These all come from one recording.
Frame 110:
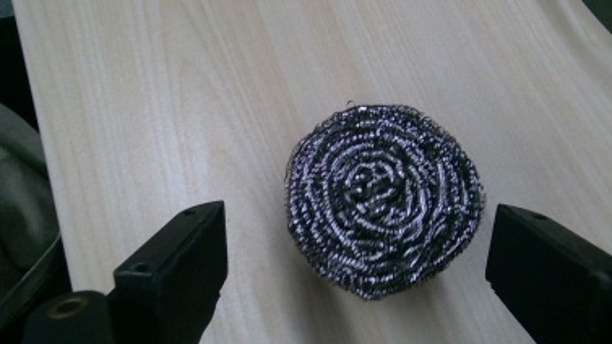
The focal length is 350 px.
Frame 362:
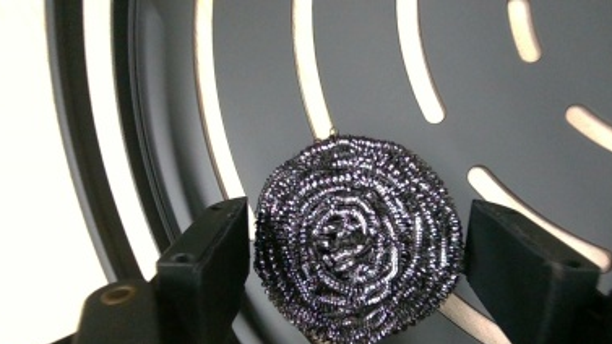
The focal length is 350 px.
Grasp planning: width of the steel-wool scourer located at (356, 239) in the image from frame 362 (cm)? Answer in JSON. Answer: {"estimate_cm": 5}
